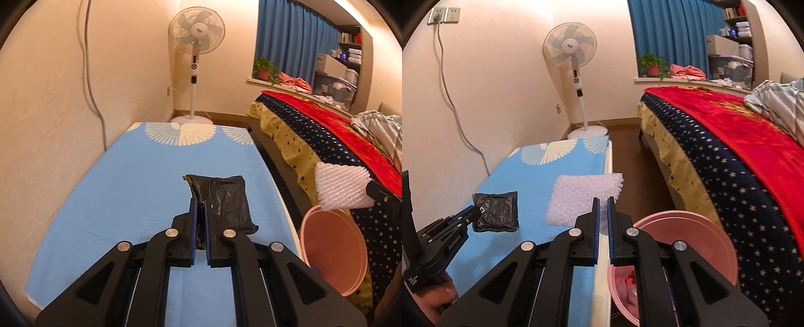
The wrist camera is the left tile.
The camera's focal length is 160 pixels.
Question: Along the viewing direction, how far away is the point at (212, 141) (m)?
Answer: Roughly 0.506 metres from the viewpoint.

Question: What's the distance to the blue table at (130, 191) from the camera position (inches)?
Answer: It's roughly 11.9 inches from the lens.

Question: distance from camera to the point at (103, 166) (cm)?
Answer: The depth is 34.4 centimetres.

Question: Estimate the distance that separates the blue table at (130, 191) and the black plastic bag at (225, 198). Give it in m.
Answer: About 0.241 metres.

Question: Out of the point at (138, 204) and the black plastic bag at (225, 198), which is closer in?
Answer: Should be the black plastic bag at (225, 198).

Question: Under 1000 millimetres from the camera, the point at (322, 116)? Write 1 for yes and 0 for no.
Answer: 1

